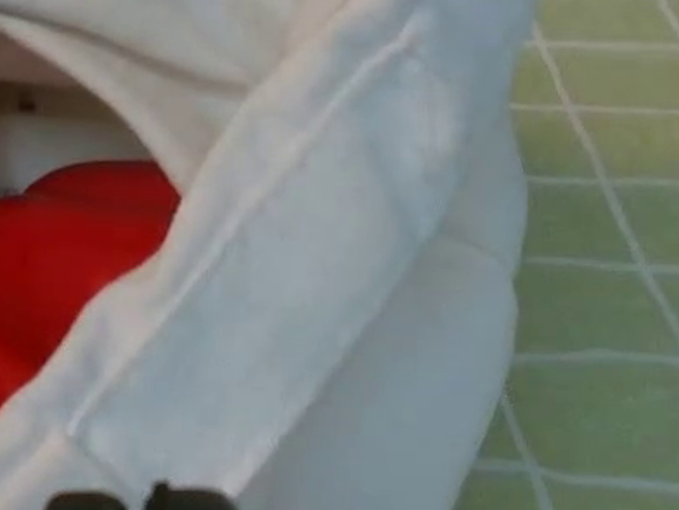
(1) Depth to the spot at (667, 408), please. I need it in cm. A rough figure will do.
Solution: approximately 38 cm
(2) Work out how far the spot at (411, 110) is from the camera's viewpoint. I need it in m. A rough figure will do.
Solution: approximately 0.21 m
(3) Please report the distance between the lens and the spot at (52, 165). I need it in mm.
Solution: approximately 325 mm
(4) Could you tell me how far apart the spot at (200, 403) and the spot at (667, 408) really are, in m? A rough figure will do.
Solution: approximately 0.21 m
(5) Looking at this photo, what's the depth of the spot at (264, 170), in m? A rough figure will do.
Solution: approximately 0.20 m
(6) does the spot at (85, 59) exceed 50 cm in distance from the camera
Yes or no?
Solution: no
